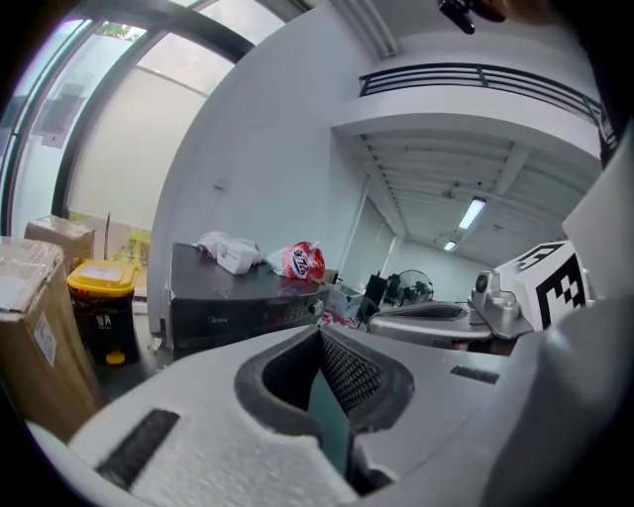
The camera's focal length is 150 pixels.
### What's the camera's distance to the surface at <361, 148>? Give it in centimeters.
around 191.6 centimeters

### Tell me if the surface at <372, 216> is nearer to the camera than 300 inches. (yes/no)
yes

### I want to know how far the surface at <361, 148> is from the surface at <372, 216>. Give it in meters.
around 1.577 meters

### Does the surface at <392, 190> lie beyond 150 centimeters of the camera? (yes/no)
yes

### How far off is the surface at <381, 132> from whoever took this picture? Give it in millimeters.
around 1565 millimeters

